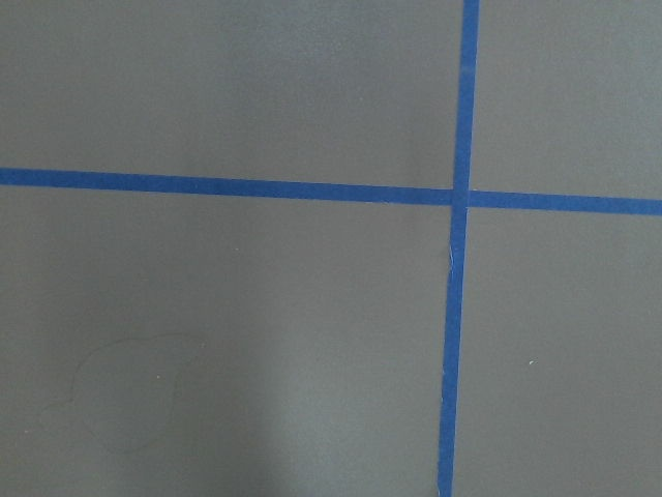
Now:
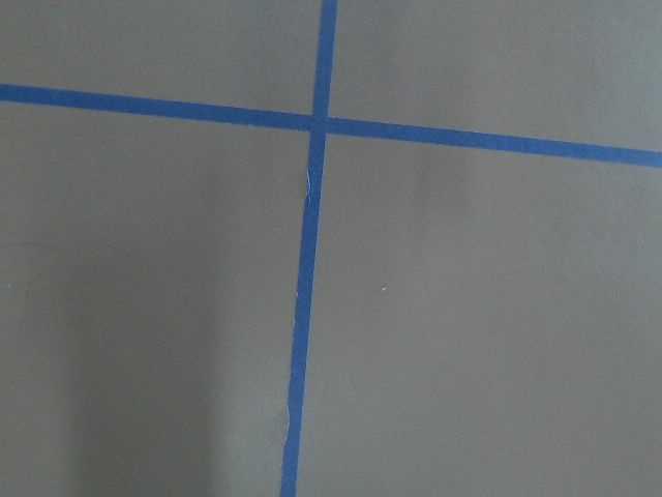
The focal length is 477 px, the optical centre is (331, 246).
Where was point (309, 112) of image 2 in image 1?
[450, 186]
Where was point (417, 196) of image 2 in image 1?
[561, 266]
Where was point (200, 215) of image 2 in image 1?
[344, 297]
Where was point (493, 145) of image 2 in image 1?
[637, 210]
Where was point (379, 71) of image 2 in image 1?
[518, 142]
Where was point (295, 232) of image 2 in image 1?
[439, 309]
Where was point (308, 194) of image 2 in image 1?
[452, 269]
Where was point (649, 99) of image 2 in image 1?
out of view
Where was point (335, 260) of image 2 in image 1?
[481, 335]
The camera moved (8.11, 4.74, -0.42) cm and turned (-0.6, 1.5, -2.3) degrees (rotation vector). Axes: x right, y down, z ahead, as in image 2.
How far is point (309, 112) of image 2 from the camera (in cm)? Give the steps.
In image 1: (450, 186)
Lens distortion: small
With the camera's turn undone = (450, 186) rotated by (0.6, -1.5, 2.3) degrees = (439, 186)
Parallax in x = 439 - 309 = 130 px
Pixels from centre = 439 - 331 = 108 px
Depth = (focal length × move right - pixels from centre × move ahead) / parallax = (477 × 8.11 - 108 × (-0.42)) / 130 = (3868.47 - (-45.36)) / 130 = 3913.83 / 130 = 30.1 cm
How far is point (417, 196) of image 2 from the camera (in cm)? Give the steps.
In image 1: (561, 266)
Lens distortion: small
With the camera's turn undone = (561, 266) rotated by (0.6, -1.5, 2.3) degrees = (545, 270)
Parallax in x = 545 - 417 = 128 px
Pixels from centre = 545 - 331 = 214 px
Depth = (focal length × move right - pixels from centre × move ahead) / parallax = (477 × 8.11 - 214 × (-0.42)) / 128 = (3868.47 - (-89.88)) / 128 = 3958.35 / 128 = 30.9 cm
